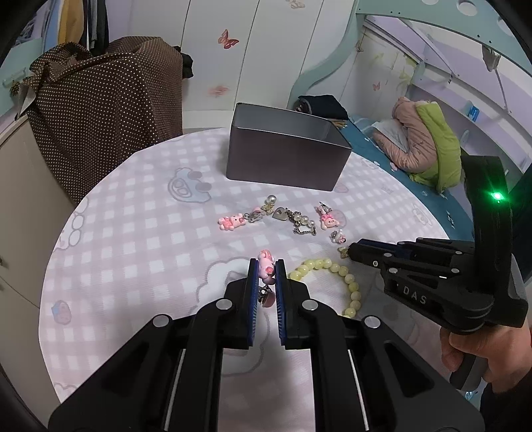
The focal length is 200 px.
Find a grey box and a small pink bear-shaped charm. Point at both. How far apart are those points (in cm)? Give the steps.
Grey box: at (276, 146), depth ≈ 21.1 cm
Small pink bear-shaped charm: at (228, 224), depth ≈ 18.9 cm
Difference across the image ≈ 9.4 cm
Depth difference = 21.1 − 18.9 = 2.2 cm
Distance = √(difference across the image² + depth difference²) = √(9.4² + 2.2²) = 9.7 cm
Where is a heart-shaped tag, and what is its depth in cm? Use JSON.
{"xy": [279, 213], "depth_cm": 21.7}
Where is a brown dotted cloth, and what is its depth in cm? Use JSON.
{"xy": [113, 120], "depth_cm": 41.1}
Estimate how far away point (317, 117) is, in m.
0.27
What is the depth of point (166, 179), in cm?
21.8
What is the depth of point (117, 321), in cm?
10.6
